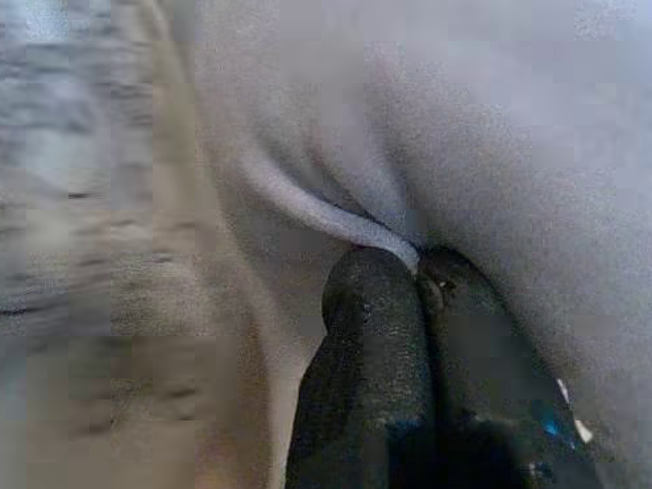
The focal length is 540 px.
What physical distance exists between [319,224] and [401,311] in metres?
0.034

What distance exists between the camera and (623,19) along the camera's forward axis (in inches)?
3.04

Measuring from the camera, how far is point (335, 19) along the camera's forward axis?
0.335 ft

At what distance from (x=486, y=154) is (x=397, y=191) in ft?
0.058

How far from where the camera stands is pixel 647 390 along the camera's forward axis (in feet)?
0.213

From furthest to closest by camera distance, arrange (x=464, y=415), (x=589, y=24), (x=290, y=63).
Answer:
(x=290, y=63), (x=589, y=24), (x=464, y=415)

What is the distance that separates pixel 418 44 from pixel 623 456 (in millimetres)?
69

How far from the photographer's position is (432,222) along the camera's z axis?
87 millimetres

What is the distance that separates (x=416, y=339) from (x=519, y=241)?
0.073 feet

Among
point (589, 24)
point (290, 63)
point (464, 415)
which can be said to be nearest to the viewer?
point (464, 415)

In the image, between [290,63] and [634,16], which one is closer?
[634,16]

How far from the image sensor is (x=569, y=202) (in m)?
0.071

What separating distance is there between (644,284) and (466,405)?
2.9 centimetres

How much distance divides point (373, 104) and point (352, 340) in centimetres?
4.3

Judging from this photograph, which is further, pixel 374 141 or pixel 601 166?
pixel 374 141

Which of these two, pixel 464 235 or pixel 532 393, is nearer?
pixel 532 393

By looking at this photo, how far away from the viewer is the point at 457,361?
64 millimetres

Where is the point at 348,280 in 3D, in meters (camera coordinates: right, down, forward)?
(0.004, 0.005, 0.080)

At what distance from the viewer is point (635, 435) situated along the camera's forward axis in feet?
0.215

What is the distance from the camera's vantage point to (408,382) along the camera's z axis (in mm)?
61

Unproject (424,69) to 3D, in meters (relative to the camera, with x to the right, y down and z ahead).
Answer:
(0.016, -0.029, 0.086)

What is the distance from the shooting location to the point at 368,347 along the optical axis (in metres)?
0.065

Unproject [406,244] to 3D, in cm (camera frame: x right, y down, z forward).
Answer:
(1.4, 0.0, 9.0)
